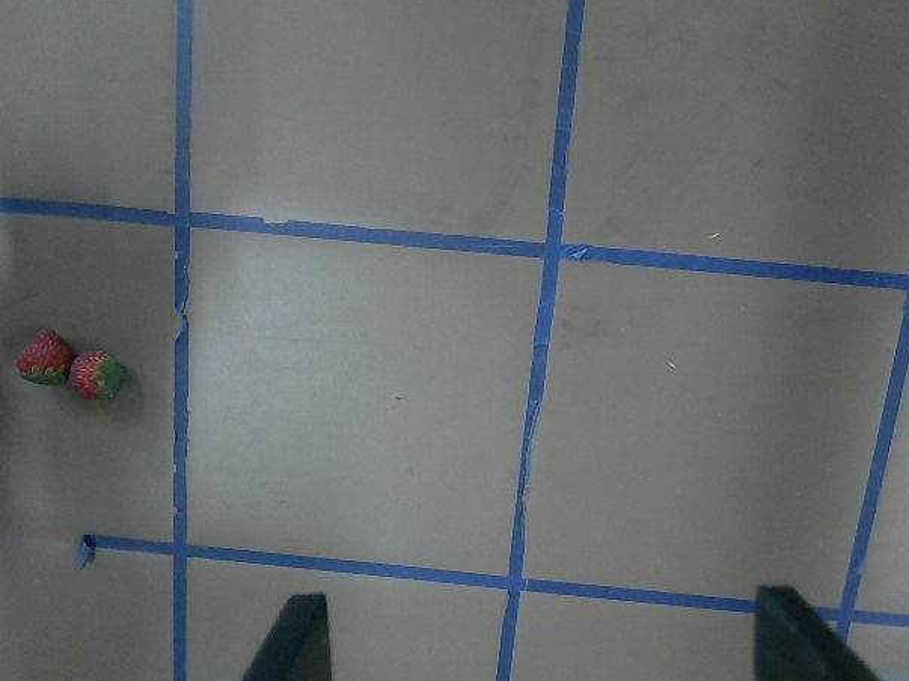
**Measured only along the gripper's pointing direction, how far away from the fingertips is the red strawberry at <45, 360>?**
About 29.8 centimetres

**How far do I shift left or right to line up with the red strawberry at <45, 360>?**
30.3 centimetres to the left

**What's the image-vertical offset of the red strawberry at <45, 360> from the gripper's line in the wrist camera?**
2.3 centimetres up

